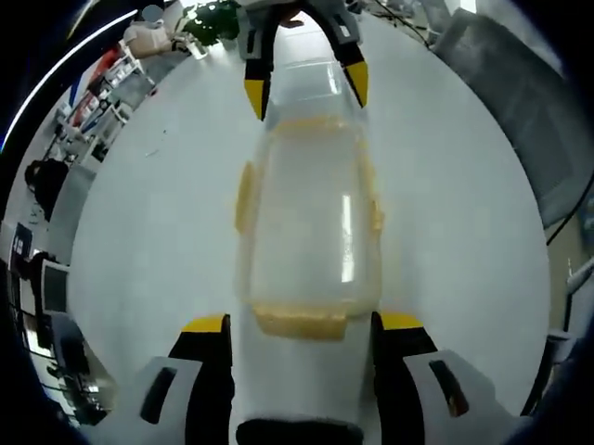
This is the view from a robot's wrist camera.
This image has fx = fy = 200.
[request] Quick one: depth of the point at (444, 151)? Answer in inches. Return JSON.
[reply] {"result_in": 6.0}
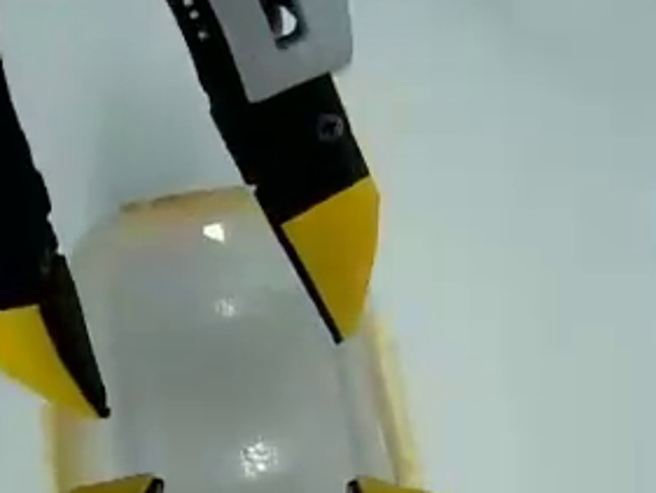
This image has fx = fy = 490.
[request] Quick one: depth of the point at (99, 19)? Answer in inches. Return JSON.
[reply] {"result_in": 13.6}
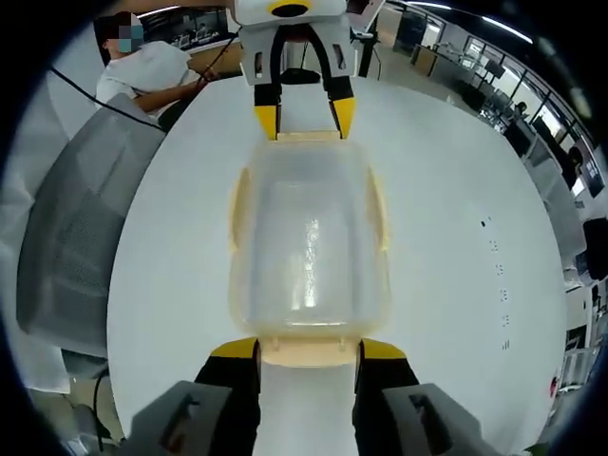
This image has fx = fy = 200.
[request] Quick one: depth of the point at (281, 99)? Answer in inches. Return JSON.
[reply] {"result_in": 13.4}
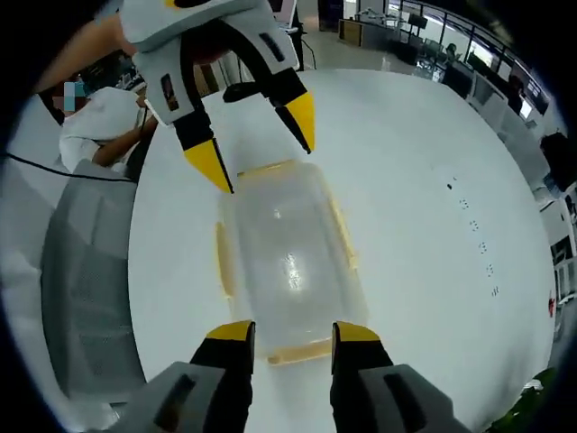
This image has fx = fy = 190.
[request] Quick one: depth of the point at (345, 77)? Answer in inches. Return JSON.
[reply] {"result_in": 15.9}
